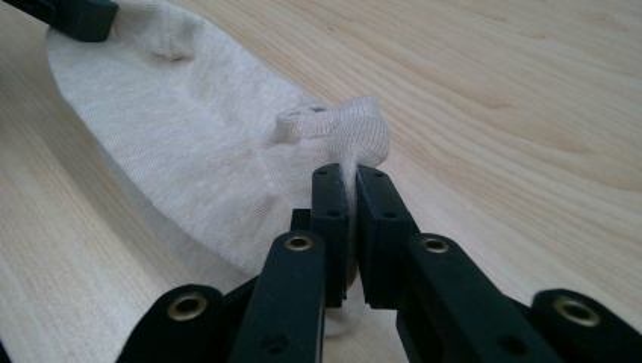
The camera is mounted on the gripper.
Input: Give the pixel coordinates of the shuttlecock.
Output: not in the image
